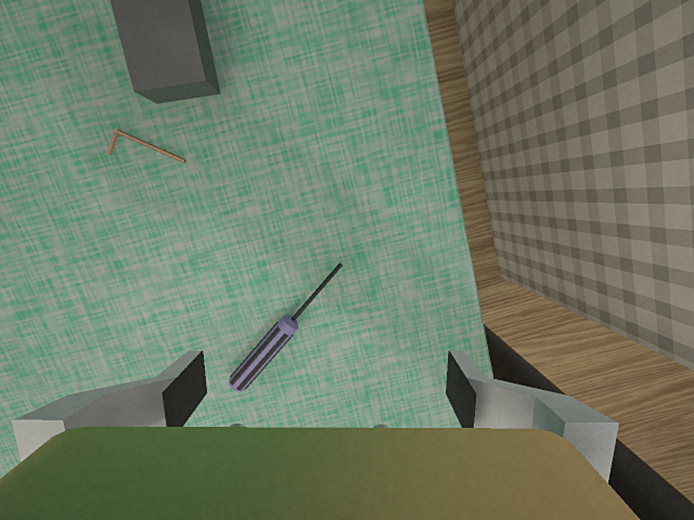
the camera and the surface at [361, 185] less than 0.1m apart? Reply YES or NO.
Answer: NO.
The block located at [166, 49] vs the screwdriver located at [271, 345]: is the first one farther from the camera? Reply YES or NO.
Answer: NO.
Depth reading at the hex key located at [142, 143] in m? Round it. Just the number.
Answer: 0.23
